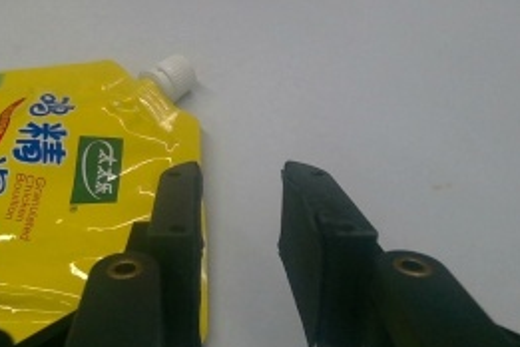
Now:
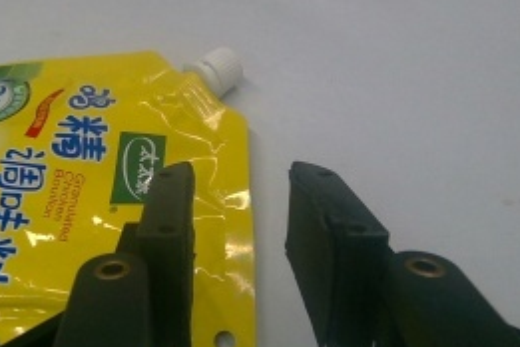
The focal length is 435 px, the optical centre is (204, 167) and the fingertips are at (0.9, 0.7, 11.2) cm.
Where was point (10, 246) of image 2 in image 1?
out of view
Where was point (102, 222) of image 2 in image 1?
[63, 221]
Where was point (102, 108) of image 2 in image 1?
[61, 115]
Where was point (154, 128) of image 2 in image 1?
[111, 132]
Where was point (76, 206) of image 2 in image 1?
[38, 207]
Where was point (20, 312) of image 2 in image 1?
out of view
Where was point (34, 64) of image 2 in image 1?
out of view
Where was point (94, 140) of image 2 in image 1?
[54, 145]
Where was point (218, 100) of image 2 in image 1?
[172, 104]
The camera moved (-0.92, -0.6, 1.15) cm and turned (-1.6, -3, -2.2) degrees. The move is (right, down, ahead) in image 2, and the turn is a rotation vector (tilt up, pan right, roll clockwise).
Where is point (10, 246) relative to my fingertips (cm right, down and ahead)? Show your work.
In image 1: out of view, so can't triangulate
Estimated depth ≈ 15.0 cm
Right of the camera = (x − centre x) × depth ÷ focal length = (10 − 204) × 15.0 ÷ 435 = -6.7 cm
Down from the camera = (y − centre y) × depth ÷ focal length = (246 − 167) × 15.0 ÷ 435 = 2.7 cm
Offset = (right, down, depth) − fingertips = (-6.7, 2.7, 15.0) − (0.9, 0.7, 11.2) = (-7.6, 2.0, 3.8) cm
Between the fingers? no
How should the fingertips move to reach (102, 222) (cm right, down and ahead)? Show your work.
In image 1: (63, 221)
Lens distortion: small
Without the rotation = (63, 221) rotated by (1.6, 3, 2.2) degrees = (86, 203)
Shift in y = 203 − 222 = -19 px
Pixels from centre = 203 − 167 = 36 px
Depth = (focal length × move down − pixels from centre × move ahead) ÷ shift = (435 × (-0.6) − 36 × 1.15) ÷ (-19) = (-261 − 41.4) ÷ (-19) = -302.4 ÷ (-19) = 15.9 cm
Right of the camera = (x − centre x) × depth ÷ focal length = (102 − 204) × 15.9 ÷ 435 = -3.7 cm
Down from the camera = (y − centre y) × depth ÷ focal length = (222 − 167) × 15.9 ÷ 435 = 2.0 cm
Offset = (right, down, depth) − fingertips = (-3.7, 2.0, 15.9) − (0.9, 0.7, 11.2) = (-4.6, 1.3, 4.7) cm
Between the fingers? no
